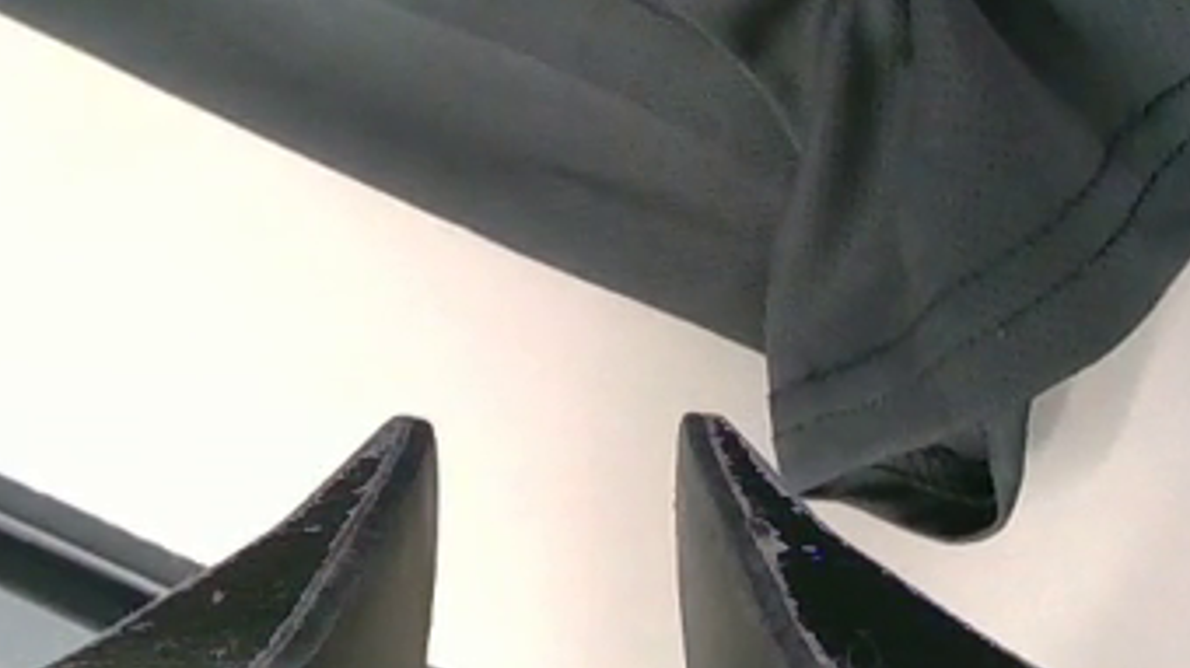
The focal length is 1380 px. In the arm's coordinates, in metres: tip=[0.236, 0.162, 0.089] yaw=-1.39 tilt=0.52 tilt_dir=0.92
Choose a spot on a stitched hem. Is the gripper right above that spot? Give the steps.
Stitched hem: pixel (1009, 351)
Going straight down, the gripper lands at: (744, 156)
Error right in the picture ≈ 0.044 m
Error up in the picture ≈ -0.007 m
Picture right, in the arm's axes = (cos(yaw), sin(yaw)) = (cos(-1.39), sin(-1.39)) = (0.180, -0.984)
Picture up, in the arm's axes = (-sin(yaw), cos(yaw)) = (0.984, 0.180)
Move = error right × picture right + error up × picture up = 0.044 × (0.180, -0.984) + (-0.007) × (0.984, 0.180) = (0.001, -0.045) m
Target = tip + move = (0.236, 0.162) + (0.001, -0.045) = (0.237, 0.117) m
Length of the move = √(0.001² + (-0.045)²) = 0.045 m
Lined up (within 0.02 m)? 0.045 ≥ 0.02, so no
